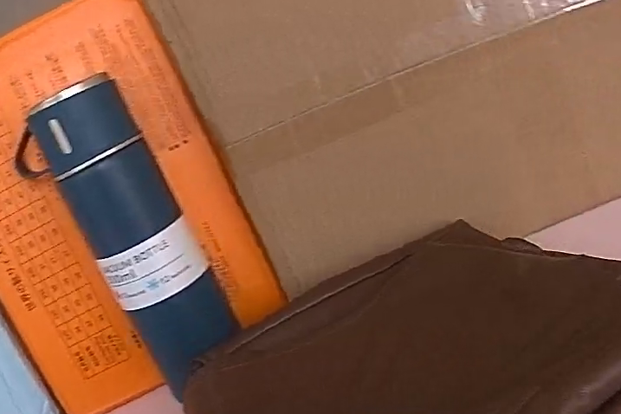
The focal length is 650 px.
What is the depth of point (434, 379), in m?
0.27
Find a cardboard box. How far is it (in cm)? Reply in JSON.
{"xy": [482, 41], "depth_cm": 38.3}
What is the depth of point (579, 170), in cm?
40.4
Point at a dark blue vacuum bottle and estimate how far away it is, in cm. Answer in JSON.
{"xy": [127, 240], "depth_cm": 39.4}
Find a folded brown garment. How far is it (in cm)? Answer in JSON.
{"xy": [439, 361], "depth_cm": 28.3}
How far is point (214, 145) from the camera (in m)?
0.46
